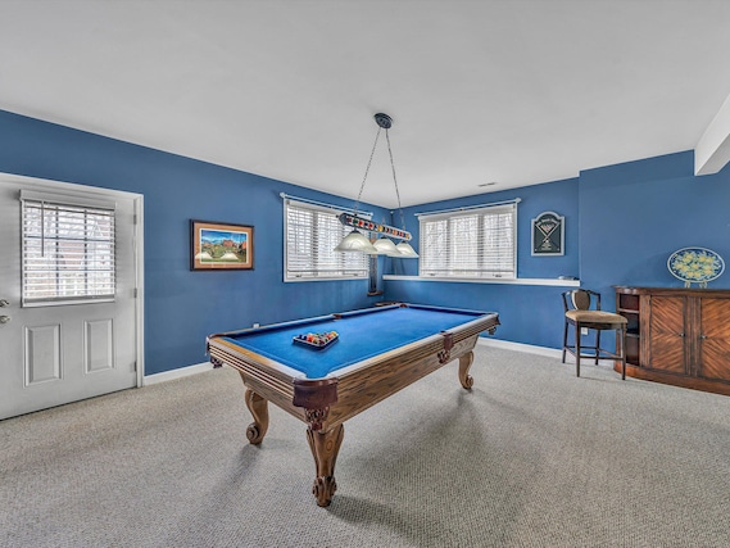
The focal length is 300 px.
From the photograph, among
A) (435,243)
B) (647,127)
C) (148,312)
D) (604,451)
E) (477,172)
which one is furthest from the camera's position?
(435,243)

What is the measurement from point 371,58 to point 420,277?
428 centimetres

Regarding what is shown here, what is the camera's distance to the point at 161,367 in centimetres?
343

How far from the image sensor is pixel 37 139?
2.77 metres

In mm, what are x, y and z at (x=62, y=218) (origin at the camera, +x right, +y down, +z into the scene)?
(-2766, -506, 2879)

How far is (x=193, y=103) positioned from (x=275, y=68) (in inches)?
35.4

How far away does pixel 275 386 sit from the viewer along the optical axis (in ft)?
5.13

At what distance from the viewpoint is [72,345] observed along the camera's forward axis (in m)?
2.94

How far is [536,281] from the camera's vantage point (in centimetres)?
434

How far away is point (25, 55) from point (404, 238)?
2.93m

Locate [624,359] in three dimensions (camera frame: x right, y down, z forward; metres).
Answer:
(2.94, 0.97, 3.20)

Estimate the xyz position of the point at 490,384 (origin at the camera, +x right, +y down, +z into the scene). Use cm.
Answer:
(140, 122, 319)

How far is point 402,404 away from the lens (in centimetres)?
279

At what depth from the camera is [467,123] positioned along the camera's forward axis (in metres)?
2.64

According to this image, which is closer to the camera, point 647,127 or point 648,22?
point 648,22

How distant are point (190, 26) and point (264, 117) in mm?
977

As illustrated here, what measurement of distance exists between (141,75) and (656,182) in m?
5.11

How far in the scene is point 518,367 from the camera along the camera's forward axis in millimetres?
3690

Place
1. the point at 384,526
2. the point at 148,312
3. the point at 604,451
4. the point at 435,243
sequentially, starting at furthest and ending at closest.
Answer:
the point at 435,243, the point at 148,312, the point at 604,451, the point at 384,526

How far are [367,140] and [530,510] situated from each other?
10.3 ft

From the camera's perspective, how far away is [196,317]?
3.67 meters

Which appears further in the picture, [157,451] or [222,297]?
[222,297]

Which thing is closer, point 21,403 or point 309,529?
point 309,529
